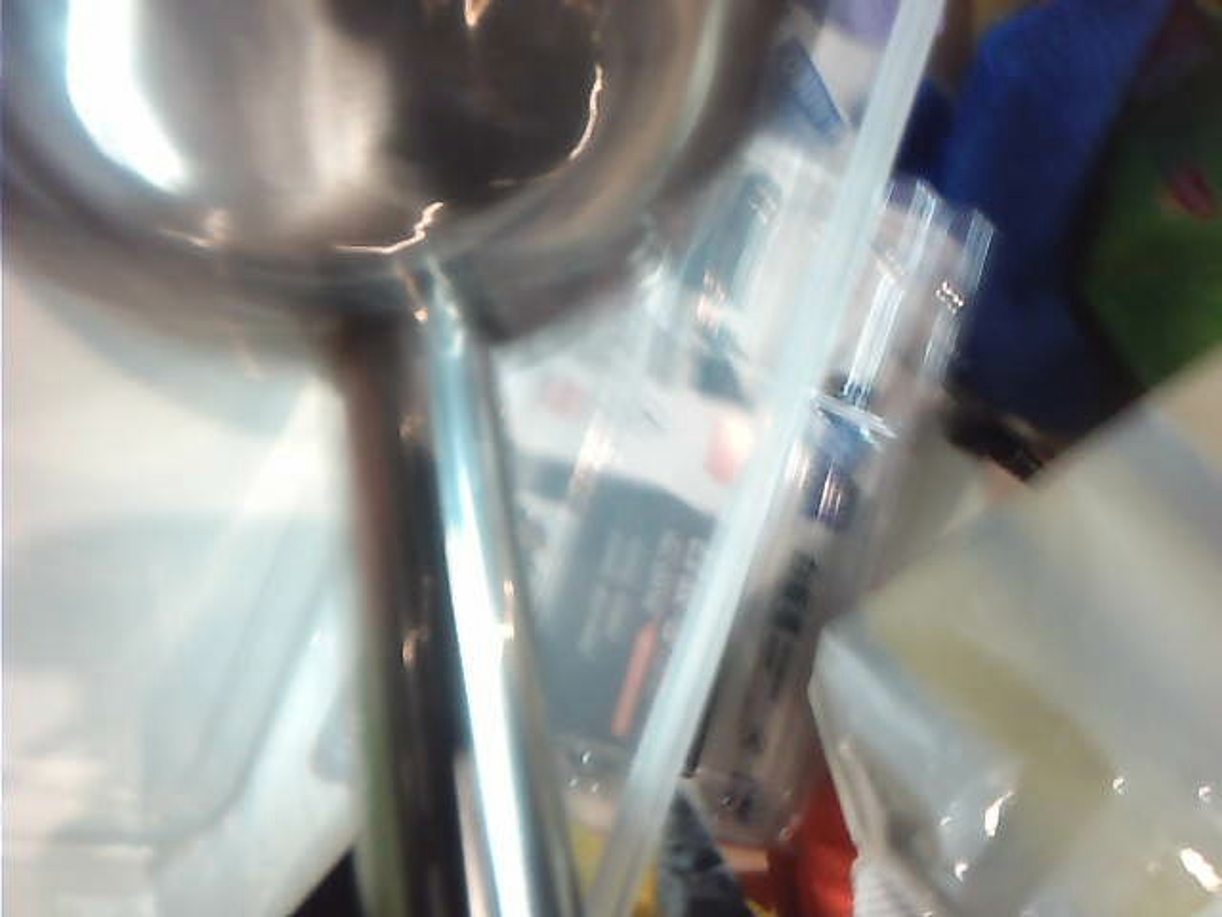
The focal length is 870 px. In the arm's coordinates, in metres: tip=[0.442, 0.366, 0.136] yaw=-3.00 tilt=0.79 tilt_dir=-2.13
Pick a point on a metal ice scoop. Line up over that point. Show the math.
Metal ice scoop: at (365, 191)
Spot straight below the gripper: (329, 645)
Gap right in the picture ~ -0.001 m
Gap up in the picture ~ 0.086 m
Picture right, in the arm's axes = (cos(yaw), sin(yaw)) = (cos(-3.00), sin(-3.00)) = (-0.990, -0.141)
Picture up, in the arm's axes = (-sin(yaw), cos(yaw)) = (0.141, -0.990)
Move = gap right * picture right + gap up * picture up = -0.001 * (-0.990, -0.141) + 0.086 * (0.141, -0.990) = (0.013, -0.085) m
New position = tip + move = (0.442, 0.366) + (0.013, -0.085) = (0.455, 0.281) m
Distance to move = sqrt(0.013**2 + (-0.085)**2) = 0.086 m
Lined up to begin with (within 0.02 m)? 0.086 >= 0.02, so no
